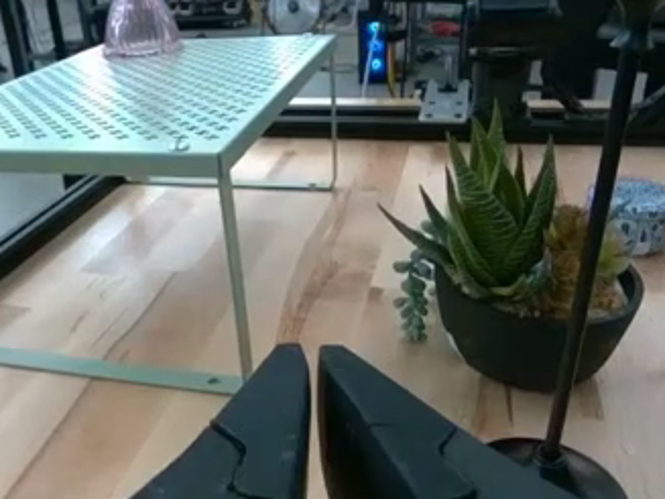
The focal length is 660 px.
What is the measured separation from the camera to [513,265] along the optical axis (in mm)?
343

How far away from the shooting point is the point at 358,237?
1.781 feet

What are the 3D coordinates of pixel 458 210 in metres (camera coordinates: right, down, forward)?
(0.064, -0.020, 0.352)

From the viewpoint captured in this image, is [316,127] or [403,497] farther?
[316,127]

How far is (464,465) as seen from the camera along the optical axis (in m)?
0.07

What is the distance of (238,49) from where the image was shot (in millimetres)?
536

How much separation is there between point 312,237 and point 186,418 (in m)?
0.23

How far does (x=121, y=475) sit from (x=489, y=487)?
28.3cm

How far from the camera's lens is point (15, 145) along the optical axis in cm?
32.5

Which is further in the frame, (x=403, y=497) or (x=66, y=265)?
(x=66, y=265)

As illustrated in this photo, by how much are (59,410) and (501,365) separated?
0.790 feet

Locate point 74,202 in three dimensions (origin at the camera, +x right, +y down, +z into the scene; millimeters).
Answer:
(-236, -43, 578)

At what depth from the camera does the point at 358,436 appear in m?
0.08

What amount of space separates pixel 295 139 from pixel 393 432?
2.387 ft

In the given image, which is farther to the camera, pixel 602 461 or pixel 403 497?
pixel 602 461

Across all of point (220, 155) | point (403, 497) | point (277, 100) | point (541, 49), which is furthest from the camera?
point (541, 49)

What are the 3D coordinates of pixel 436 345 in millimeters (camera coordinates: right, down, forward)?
(61, 58, 408)

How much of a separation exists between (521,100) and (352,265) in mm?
354

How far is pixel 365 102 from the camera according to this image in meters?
0.83

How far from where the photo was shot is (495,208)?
339mm

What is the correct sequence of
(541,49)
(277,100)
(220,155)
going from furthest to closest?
(541,49)
(277,100)
(220,155)

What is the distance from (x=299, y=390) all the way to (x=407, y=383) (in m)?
0.30

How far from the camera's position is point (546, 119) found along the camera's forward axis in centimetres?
77.7
